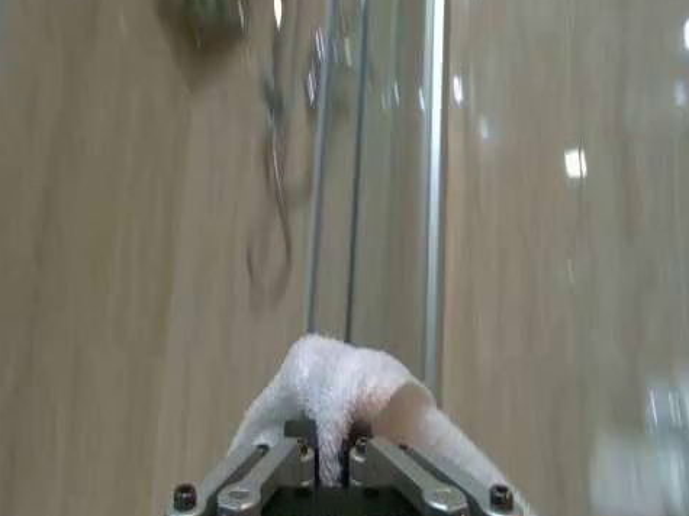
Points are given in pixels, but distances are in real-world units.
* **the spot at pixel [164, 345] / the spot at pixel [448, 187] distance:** 0.88 metres
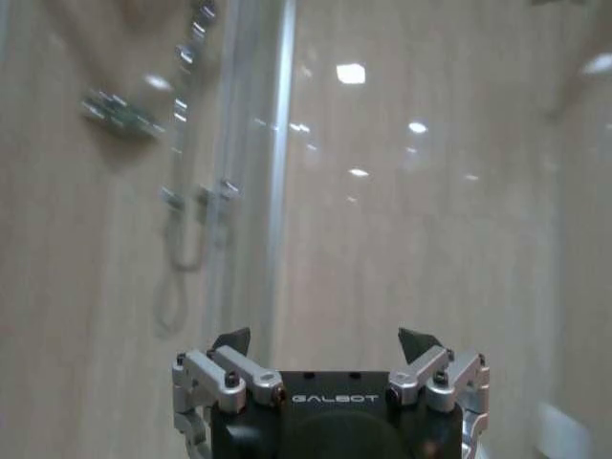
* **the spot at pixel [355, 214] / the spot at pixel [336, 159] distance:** 0.21 metres
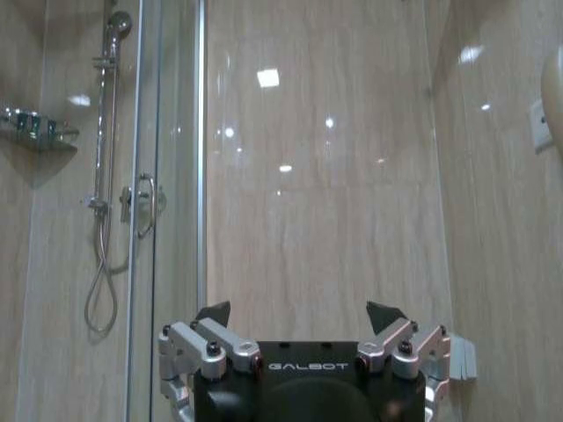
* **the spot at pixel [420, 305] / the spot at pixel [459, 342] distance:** 0.19 metres
